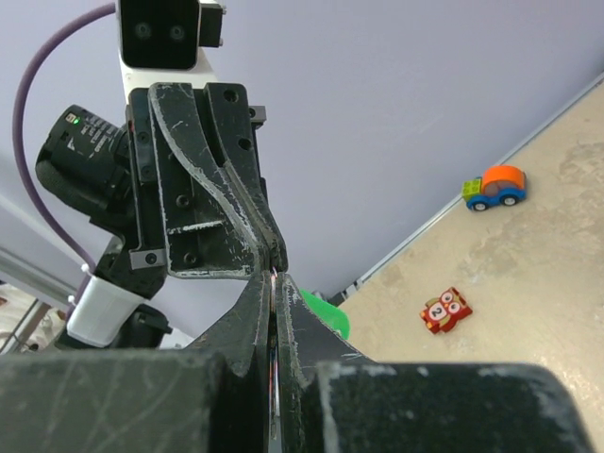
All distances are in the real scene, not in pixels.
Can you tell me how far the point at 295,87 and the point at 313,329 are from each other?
63.9 cm

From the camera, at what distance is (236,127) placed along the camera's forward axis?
210 millimetres

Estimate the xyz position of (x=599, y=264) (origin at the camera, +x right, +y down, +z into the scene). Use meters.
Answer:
(0.390, 0.050, 0.557)

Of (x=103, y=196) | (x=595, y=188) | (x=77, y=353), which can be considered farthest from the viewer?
(x=595, y=188)

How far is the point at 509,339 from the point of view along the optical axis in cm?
57.7

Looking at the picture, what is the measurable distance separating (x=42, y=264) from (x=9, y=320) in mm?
988

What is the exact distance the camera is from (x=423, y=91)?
0.725 m

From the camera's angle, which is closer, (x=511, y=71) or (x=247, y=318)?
(x=247, y=318)

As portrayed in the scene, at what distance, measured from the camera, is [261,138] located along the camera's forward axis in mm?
712

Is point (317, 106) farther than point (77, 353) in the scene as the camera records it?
Yes

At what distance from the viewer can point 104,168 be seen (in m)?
0.267

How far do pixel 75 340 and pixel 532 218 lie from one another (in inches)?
26.67

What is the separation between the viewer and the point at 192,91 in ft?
0.687

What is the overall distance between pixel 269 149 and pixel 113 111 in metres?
0.262

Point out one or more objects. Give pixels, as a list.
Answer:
- keyring (274, 282)

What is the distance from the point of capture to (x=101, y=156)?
26.4 cm

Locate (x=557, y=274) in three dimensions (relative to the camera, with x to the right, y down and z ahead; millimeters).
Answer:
(354, 66, 587)

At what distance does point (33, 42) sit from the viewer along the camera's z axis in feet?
1.864
